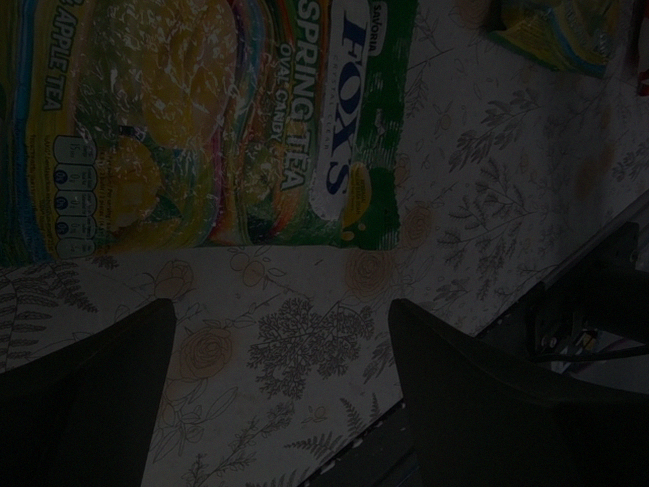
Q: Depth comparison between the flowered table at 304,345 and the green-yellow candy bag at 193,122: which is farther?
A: The flowered table
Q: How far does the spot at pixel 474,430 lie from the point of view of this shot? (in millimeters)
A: About 85 mm
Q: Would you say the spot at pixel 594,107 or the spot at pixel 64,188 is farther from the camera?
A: The spot at pixel 594,107
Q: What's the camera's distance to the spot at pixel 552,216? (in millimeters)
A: About 378 mm
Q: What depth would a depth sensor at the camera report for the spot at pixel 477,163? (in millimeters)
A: About 297 mm
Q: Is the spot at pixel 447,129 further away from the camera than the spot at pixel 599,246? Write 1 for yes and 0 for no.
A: 0
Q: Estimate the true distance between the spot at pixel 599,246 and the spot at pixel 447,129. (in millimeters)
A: About 268 mm
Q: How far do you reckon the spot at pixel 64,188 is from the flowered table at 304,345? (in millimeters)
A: About 146 mm
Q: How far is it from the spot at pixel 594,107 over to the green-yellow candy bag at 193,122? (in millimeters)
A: About 366 mm
